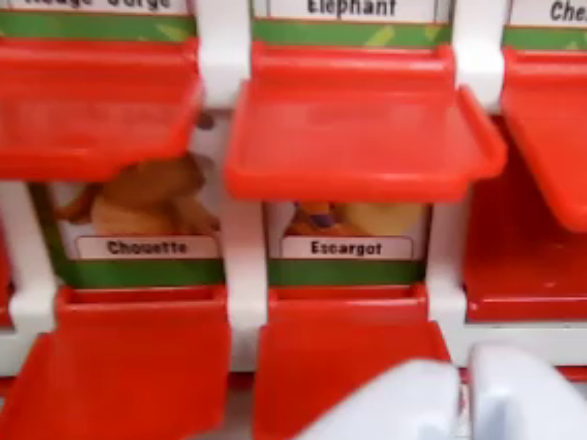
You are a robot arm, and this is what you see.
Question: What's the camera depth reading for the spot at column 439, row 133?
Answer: 3.2 in

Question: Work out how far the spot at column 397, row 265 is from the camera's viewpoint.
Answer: 4.6 in

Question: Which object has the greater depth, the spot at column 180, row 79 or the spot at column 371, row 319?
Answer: The spot at column 371, row 319

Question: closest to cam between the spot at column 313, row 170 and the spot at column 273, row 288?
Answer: The spot at column 313, row 170

